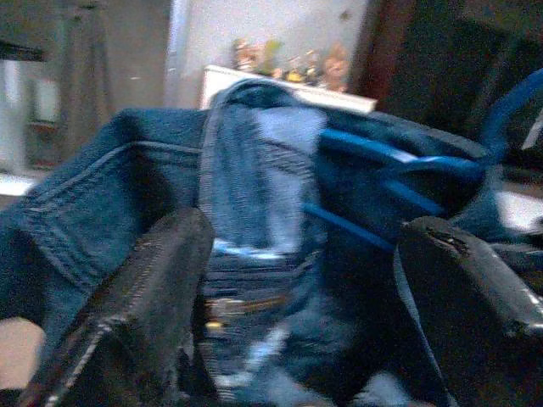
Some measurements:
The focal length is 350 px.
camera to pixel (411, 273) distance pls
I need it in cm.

9.4 centimeters.

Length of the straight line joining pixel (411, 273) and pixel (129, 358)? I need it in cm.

7.2 centimeters.

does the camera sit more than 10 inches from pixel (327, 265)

No.

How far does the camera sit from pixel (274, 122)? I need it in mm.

160 millimeters.

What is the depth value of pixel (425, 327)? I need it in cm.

8.5 centimeters.

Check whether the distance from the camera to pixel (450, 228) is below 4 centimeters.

No.

